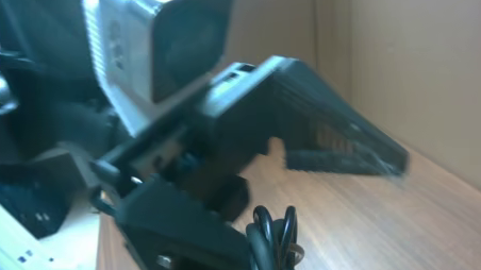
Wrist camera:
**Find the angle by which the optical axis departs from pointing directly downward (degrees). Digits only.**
63

